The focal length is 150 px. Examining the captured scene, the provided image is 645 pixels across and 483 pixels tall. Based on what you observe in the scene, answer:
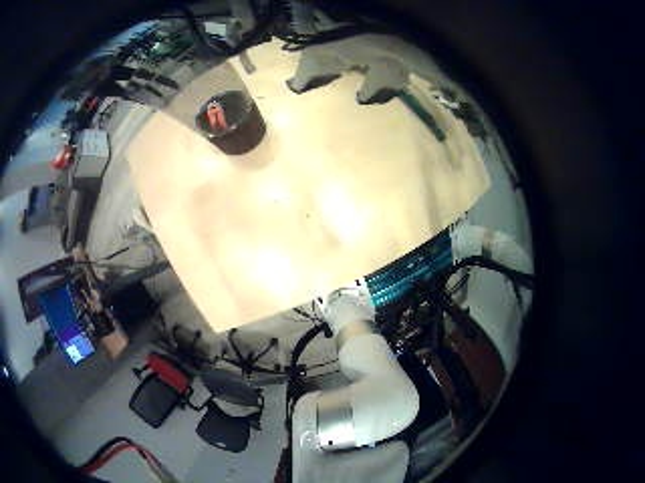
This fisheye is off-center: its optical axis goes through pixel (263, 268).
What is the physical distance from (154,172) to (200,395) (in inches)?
82.55

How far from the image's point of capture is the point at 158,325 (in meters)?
1.751

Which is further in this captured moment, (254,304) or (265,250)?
(254,304)

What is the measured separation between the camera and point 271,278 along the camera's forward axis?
34.8cm

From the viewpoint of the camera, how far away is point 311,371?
1.387 m

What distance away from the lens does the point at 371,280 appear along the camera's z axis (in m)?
0.337

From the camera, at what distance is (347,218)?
0.271 meters

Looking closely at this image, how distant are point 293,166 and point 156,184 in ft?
1.264

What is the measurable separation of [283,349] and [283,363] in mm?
218

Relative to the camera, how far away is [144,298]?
154.0 centimetres

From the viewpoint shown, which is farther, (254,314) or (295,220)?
(254,314)

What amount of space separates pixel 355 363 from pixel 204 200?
1.446 feet

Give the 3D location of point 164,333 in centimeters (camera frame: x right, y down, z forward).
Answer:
(-137.9, 91.9, 176.9)

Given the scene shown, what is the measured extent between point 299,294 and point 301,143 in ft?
1.087

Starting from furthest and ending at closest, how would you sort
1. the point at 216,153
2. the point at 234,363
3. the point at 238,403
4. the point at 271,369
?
the point at 271,369, the point at 234,363, the point at 238,403, the point at 216,153

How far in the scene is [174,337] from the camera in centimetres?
165.5

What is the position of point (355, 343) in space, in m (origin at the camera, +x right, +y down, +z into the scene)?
(0.152, 0.124, 0.207)

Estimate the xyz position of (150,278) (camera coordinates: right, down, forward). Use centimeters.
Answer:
(-134.4, 13.3, 153.5)

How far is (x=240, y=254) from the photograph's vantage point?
348 millimetres

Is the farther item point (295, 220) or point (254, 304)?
point (254, 304)

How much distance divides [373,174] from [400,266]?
244 millimetres

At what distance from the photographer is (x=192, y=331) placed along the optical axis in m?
1.582

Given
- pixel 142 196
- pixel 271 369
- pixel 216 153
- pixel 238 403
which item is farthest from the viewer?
pixel 271 369
